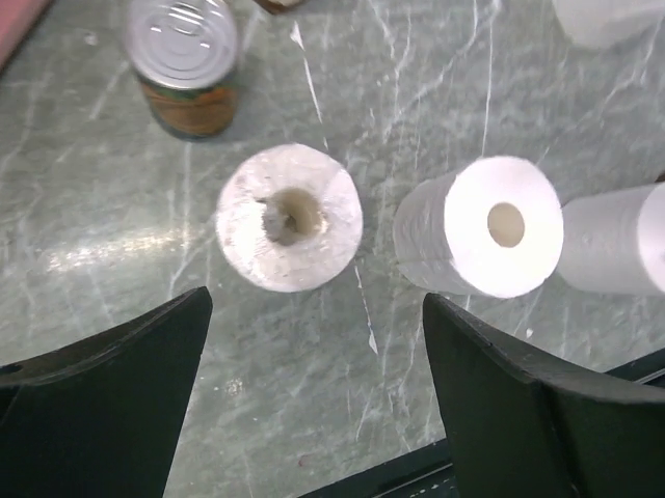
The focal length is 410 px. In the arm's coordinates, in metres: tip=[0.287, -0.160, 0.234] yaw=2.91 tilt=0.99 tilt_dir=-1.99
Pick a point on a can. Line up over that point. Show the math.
Can: pixel (185, 62)
Spot straight below the gripper: (272, 293)
Gap right in the picture ≈ -0.059 m
Gap up in the picture ≈ 0.144 m
Picture right, in the arm's axes = (cos(yaw), sin(yaw)) = (cos(2.91), sin(2.91)) = (-0.973, 0.230)
Picture up, in the arm's axes = (-sin(yaw), cos(yaw)) = (-0.230, -0.973)
Move = gap right * picture right + gap up * picture up = -0.059 * (-0.973, 0.230) + 0.144 * (-0.230, -0.973) = (0.024, -0.154) m
New position = tip + move = (0.287, -0.160) + (0.024, -0.154) = (0.311, -0.314) m
Length of the move = sqrt(0.024^2 + (-0.154)^2) = 0.156 m
Lined up already (within 0.02 m)? 0.156 >= 0.02, so no
